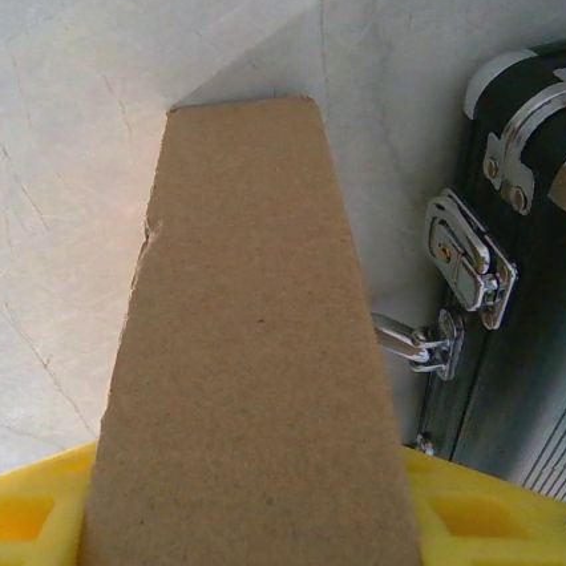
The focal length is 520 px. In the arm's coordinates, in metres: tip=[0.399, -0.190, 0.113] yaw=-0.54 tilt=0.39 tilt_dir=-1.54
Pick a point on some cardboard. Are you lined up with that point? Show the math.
Cardboard: pixel (249, 468)
Where the gripper would land: (171, 176)
Gap right in the image ≈ -0.002 m
Gap up in the image ≈ 0.026 m, after correcting for the viewing angle (in raw pixels, the point is below the landing spot)
Image right, in the arm's axes = (cos(yaw), sin(yaw)) = (cos(-0.54), sin(-0.54)) = (0.858, -0.514)
Image up, in the arm's axes = (-sin(yaw), cos(yaw)) = (0.514, 0.858)
Move = gap right × image right + gap up × image up = -0.002 × (0.858, -0.514) + 0.026 × (0.514, 0.858) = (0.012, 0.023) m
Goal = tip + move = (0.399, -0.190) + (0.012, 0.023) = (0.411, -0.167) m
Length of the move = √(0.012² + 0.023²) = 0.026 m
Lined up (within 0.02 m)? 0.026 ≥ 0.02, so no
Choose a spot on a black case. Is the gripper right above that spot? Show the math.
Black case: pixel (553, 407)
Where the gripper would land: (171, 176)
Gap right in the image ≈ 0.102 m
Gap up in the image ≈ -0.050 m
Image right, in the arm's axes = (cos(yaw), sin(yaw)) = (cos(-0.54), sin(-0.54)) = (0.858, -0.514)
Image up, in the arm's axes = (-sin(yaw), cos(yaw)) = (0.514, 0.858)
Move = gap right × image right + gap up × image up = 0.102 × (0.858, -0.514) + (-0.050) × (0.514, 0.858) = (0.062, -0.095) m
Goal = tip + move = (0.399, -0.190) + (0.062, -0.095) = (0.461, -0.285) m
Length of the move = √(0.062² + (-0.095)²) = 0.113 m
Lined up (within 0.02 m)? 0.113 ≥ 0.02, so no
